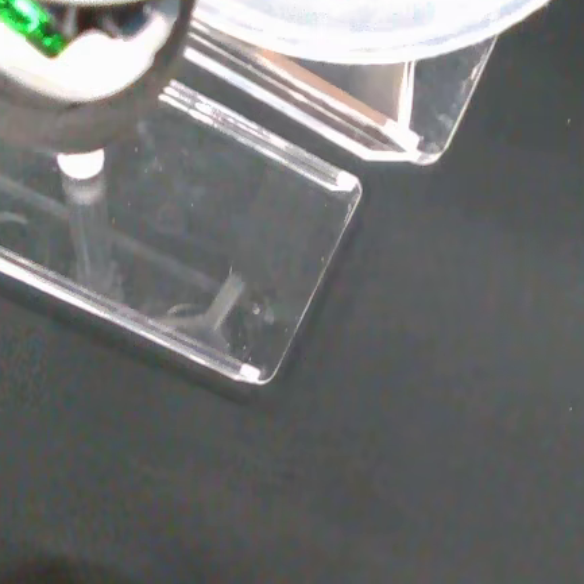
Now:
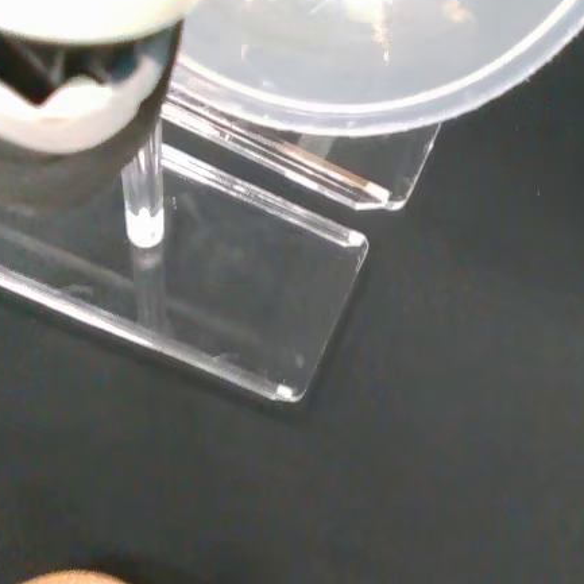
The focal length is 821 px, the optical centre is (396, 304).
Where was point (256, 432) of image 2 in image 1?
[218, 417]
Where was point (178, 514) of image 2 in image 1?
[118, 518]
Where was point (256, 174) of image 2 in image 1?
[231, 96]
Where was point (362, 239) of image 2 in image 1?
[354, 183]
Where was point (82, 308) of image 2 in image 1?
[2, 257]
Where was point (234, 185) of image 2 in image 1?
[196, 103]
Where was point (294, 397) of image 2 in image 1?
[262, 379]
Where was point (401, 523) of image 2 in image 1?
[389, 530]
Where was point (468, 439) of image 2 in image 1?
[471, 429]
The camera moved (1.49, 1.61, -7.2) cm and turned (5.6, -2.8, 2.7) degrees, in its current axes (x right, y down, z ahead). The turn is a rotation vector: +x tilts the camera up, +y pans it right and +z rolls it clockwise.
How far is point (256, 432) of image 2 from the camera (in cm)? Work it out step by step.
Match in image 1: (218, 417)
Lens distortion: small
With the camera's turn undone = (218, 417) rotated by (-5.6, 2.8, -2.7) degrees = (264, 506)
Parallax in y = 506 - 432 = 74 px
Pixels from centre = 506 - 304 = 202 px
Depth = (focal length * move down - pixels from centre * move ahead) / parallax = (821 * 1.61 - 202 * (-7.2)) / 74 = (1321.81 - (-1454.4)) / 74 = 2776.21 / 74 = 37.5 cm
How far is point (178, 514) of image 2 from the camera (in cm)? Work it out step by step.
Match in image 1: (118, 518)
Lens distortion: small
With the camera's turn undone = (118, 518) rotated by (-5.6, 2.8, -2.7) degrees = (166, 615)
Parallax in y = 615 - 514 = 101 px
Pixels from centre = 615 - 304 = 311 px
Depth = (focal length * move down - pixels from centre * move ahead) / parallax = (821 * 1.61 - 311 * (-7.2)) / 101 = (1321.81 - (-2239.2)) / 101 = 3561.01 / 101 = 35.3 cm
